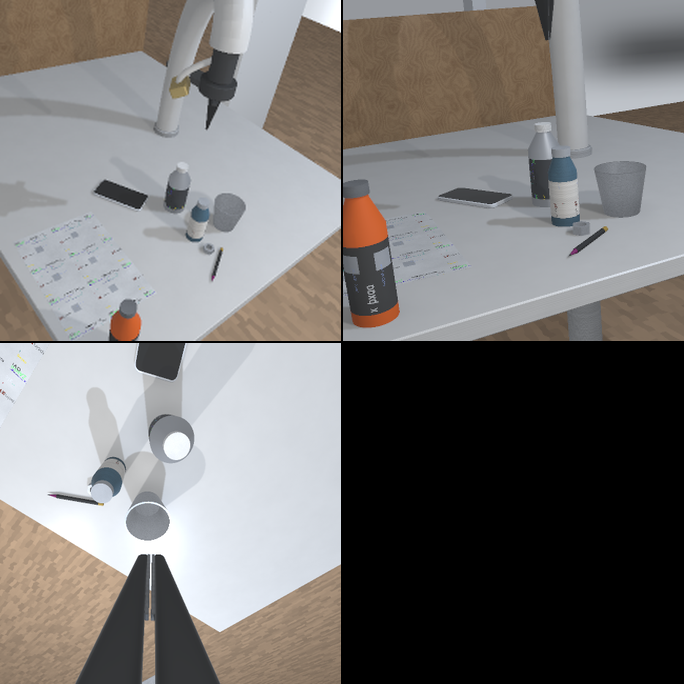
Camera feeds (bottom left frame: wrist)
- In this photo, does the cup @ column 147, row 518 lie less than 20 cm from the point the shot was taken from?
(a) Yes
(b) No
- (b)
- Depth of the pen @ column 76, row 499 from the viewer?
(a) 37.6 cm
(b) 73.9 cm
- (a)
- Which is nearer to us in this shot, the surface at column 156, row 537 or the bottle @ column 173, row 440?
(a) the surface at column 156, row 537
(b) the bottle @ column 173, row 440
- (b)
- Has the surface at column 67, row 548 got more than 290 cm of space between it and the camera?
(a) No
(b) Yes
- (a)
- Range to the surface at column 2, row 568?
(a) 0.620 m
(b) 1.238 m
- (b)
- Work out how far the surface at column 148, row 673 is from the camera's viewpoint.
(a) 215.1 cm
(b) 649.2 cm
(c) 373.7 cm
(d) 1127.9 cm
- (a)
